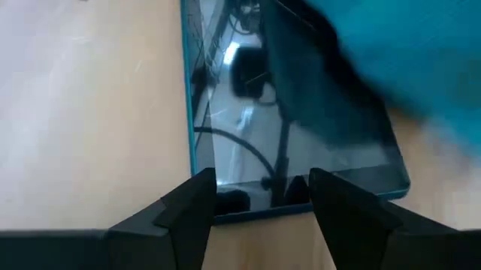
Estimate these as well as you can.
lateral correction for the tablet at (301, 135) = right
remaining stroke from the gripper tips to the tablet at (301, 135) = 0.04 metres
